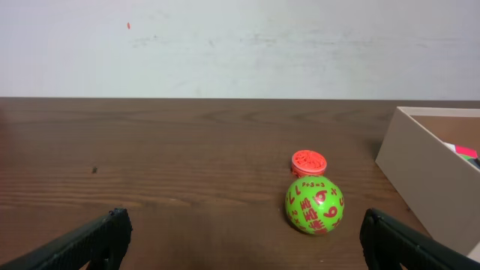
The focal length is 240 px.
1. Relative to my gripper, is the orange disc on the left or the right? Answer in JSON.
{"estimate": "right"}
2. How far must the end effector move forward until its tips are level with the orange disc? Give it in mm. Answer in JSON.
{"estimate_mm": 242}
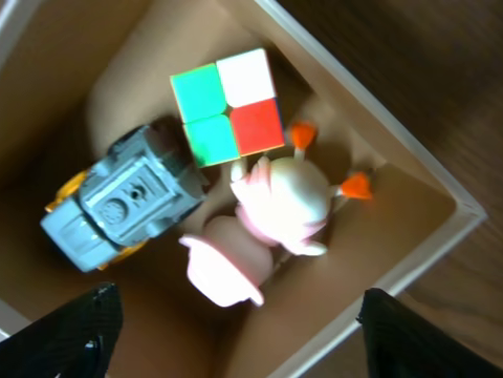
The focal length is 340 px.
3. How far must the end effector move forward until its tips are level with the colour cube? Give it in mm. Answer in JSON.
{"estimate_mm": 104}
